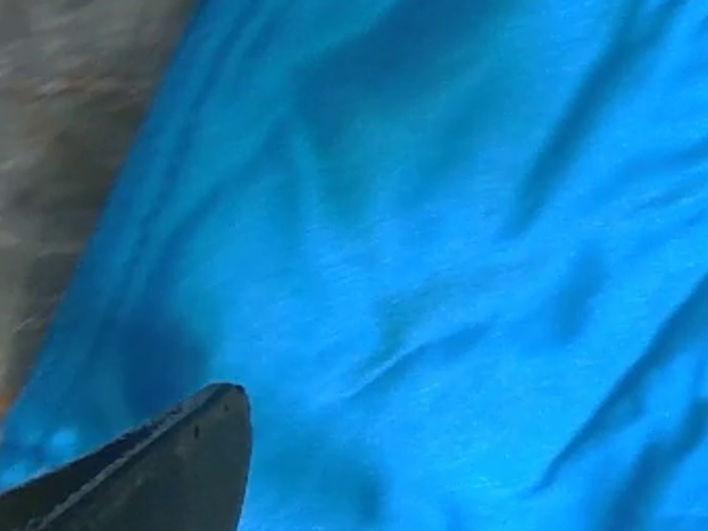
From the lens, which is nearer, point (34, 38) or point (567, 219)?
point (34, 38)

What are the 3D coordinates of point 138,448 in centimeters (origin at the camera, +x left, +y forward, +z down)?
(2.6, 11.9, 2.3)

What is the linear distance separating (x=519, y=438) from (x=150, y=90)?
11.3 cm

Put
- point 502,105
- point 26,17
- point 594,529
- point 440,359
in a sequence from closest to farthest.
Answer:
point 26,17 → point 502,105 → point 440,359 → point 594,529

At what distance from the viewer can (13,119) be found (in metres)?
0.14

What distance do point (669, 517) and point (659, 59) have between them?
0.14 meters

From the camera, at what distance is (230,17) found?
13.8cm

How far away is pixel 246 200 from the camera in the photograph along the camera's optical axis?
0.15 metres

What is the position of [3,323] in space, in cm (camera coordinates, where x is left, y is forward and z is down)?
(5.4, 15.3, 0.9)

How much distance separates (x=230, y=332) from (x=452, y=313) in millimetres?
44

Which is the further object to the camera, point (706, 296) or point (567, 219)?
point (706, 296)

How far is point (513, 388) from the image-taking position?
0.641ft

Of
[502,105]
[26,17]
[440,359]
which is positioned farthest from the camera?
[440,359]

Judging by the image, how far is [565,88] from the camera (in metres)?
0.16

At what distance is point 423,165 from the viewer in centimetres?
16.1

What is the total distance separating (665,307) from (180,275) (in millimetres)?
108

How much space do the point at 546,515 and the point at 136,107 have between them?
14.2 centimetres

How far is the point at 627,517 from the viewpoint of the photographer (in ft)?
0.76

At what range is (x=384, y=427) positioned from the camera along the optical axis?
0.19 m

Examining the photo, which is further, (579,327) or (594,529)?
(594,529)

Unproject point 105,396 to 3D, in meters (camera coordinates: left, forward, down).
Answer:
(0.042, 0.165, 0.023)

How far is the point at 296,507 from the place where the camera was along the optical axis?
0.630 ft

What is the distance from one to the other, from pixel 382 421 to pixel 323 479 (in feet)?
0.06
